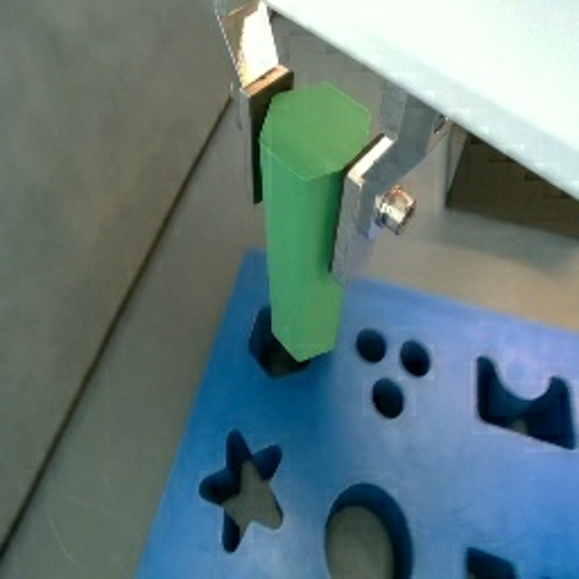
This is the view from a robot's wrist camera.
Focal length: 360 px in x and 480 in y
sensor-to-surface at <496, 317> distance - 22 cm
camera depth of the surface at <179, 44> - 35 cm
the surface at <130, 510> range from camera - 24 cm
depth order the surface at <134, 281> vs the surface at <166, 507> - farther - The surface at <134, 281>
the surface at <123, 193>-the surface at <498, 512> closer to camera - The surface at <498, 512>
